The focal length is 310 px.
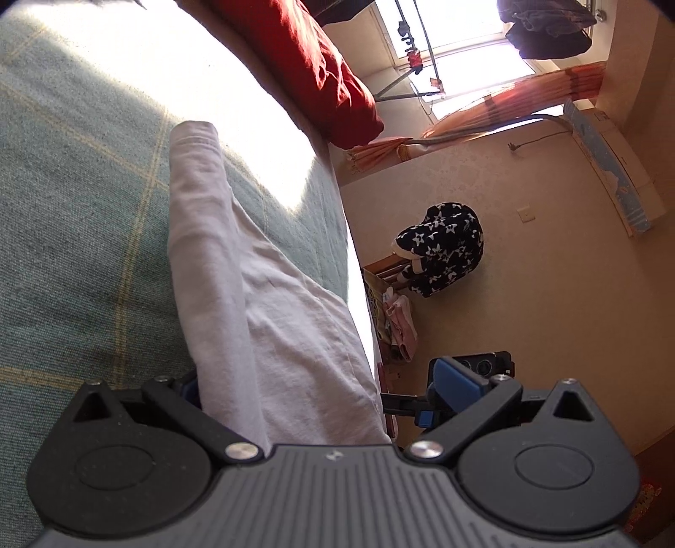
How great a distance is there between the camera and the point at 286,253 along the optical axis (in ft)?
1.271

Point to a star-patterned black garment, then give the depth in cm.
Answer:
(443, 249), 125.9 cm

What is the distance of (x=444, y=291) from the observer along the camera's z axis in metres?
1.598

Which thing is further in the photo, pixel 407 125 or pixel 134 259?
pixel 407 125

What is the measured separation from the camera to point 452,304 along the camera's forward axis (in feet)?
5.137

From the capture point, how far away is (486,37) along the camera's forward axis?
198.6cm

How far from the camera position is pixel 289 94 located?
0.660 metres

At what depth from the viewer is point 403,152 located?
192.6 cm

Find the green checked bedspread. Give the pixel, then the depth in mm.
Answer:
(85, 190), 143 mm

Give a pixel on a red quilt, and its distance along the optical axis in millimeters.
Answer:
[321,63], 651 millimeters

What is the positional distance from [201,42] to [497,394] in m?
0.521

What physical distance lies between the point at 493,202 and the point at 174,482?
1.903 metres

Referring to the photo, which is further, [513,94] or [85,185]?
[513,94]

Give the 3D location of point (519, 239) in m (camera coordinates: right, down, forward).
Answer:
(1.021, -0.253, 1.507)

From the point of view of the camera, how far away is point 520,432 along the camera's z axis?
61 millimetres

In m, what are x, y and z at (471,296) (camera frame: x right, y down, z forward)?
(0.723, 0.060, 1.538)

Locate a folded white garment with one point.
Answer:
(262, 295)

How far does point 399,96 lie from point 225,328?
2.485 meters

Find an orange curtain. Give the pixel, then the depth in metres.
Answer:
(506,106), 1.544 metres

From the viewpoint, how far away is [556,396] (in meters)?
0.075

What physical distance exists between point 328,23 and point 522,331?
2.143 m
